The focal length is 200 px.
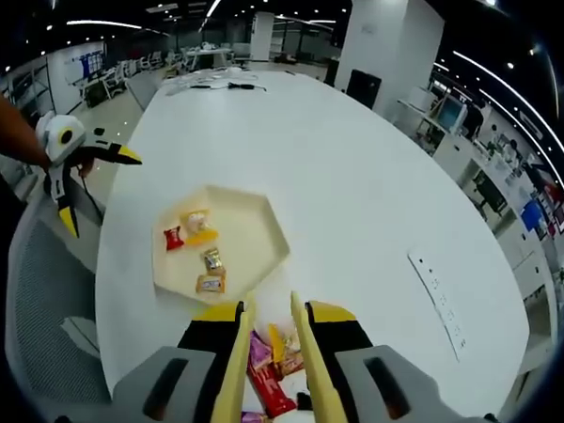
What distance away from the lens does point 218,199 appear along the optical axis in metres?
0.351

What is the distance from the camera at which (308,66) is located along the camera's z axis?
471.8cm

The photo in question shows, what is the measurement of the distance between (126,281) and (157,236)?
0.096 meters

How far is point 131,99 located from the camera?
10.177 feet

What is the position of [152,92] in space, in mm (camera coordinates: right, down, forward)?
(-716, -674, 789)

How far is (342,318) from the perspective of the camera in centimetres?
8.1

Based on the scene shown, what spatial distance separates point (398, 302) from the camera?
0.904ft

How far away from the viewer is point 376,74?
194.4 cm

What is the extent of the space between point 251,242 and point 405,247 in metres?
0.314

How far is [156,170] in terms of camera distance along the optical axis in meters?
0.398

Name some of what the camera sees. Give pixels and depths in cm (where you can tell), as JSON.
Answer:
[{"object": "grey mesh chair", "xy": [46, 304]}, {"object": "flat white strip", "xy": [438, 290], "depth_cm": 29.1}, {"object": "cream hexagonal tray", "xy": [250, 223], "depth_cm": 33.5}]

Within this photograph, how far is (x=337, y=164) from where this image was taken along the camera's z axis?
505 mm

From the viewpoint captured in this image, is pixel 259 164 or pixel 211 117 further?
pixel 211 117

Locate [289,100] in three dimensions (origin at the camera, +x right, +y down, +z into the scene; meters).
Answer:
(0.040, -0.520, 0.824)

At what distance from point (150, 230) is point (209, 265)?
14.0 cm

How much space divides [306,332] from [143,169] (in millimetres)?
501

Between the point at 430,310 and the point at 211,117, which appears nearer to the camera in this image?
the point at 430,310

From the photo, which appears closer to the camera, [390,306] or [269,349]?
[269,349]
